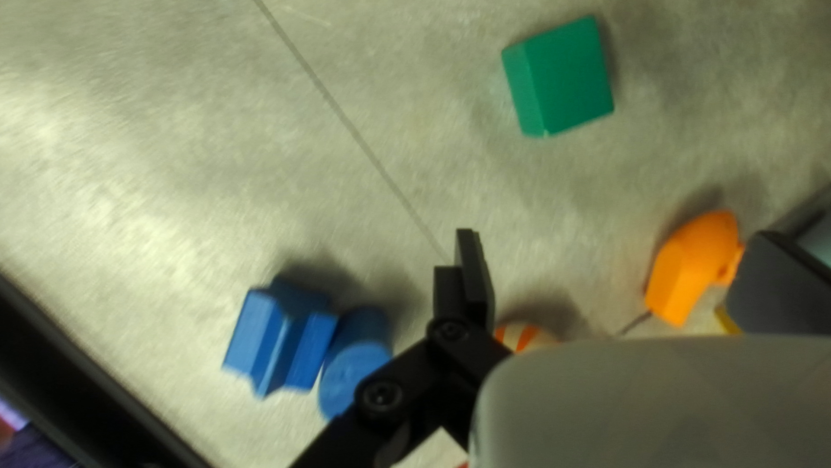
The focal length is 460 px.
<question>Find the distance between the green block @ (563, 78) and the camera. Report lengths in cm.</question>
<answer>18.8 centimeters.</answer>
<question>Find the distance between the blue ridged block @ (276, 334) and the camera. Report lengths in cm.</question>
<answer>20.2 centimeters.</answer>
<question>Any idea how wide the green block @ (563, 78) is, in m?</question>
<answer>0.040 meters.</answer>
